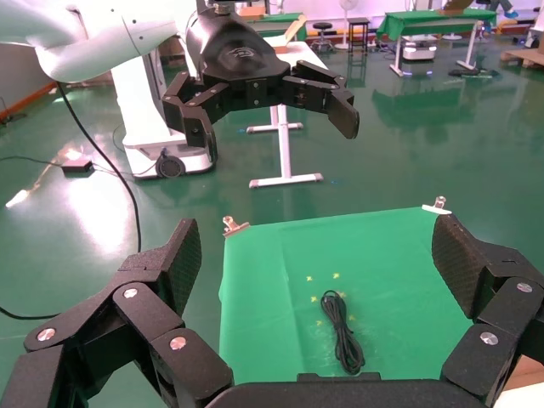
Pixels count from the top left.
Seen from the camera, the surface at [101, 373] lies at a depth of 97 mm.
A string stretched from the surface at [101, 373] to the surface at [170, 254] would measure 38 mm.
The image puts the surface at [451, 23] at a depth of 2762 mm.
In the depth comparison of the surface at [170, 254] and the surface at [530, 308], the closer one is the surface at [530, 308].
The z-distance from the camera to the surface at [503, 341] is 77 mm.
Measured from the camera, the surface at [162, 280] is 113 mm away.
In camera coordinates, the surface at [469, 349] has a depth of 75 mm.
